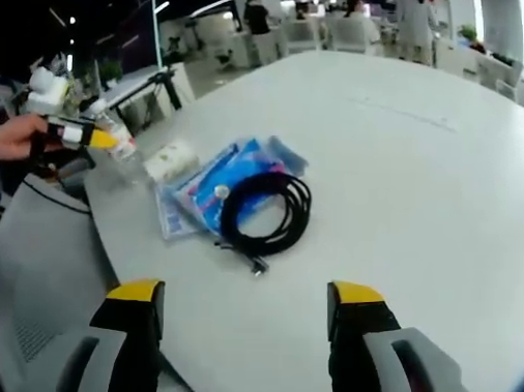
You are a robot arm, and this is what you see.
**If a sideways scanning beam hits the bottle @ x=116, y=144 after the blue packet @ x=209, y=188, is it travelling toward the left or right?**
Left

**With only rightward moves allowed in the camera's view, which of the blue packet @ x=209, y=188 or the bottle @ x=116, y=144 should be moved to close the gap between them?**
The bottle

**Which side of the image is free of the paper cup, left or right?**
Right

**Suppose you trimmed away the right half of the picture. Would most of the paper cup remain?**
Yes

